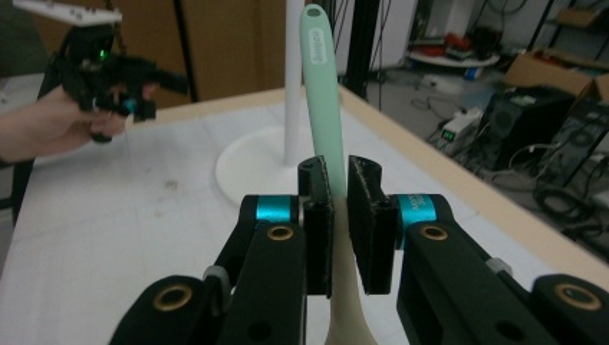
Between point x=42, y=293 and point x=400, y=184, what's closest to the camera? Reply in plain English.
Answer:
Between point x=42, y=293 and point x=400, y=184, the one that comes first in depth is point x=42, y=293.
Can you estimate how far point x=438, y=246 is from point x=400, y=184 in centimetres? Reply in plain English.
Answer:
Measured in 3D, the distance from point x=400, y=184 to point x=438, y=246 is 38.6 centimeters.
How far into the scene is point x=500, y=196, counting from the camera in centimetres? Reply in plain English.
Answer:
The distance between the camera and point x=500, y=196 comes out to 42.5 centimeters.
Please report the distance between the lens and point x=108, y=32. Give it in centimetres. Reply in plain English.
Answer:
The photo places point x=108, y=32 at a depth of 36.4 centimeters.
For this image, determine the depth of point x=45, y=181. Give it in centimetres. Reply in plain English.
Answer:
Along the camera's viewing axis, point x=45, y=181 is 41.2 centimeters out.
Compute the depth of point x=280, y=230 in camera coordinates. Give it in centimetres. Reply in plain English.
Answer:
The camera is separated from point x=280, y=230 by 6.9 centimeters.
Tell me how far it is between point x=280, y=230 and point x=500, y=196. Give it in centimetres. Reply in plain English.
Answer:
Point x=500, y=196 lies at a distance from point x=280, y=230 of about 45.0 centimeters.
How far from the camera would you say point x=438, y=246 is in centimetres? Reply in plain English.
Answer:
The depth of point x=438, y=246 is 6.3 centimeters.
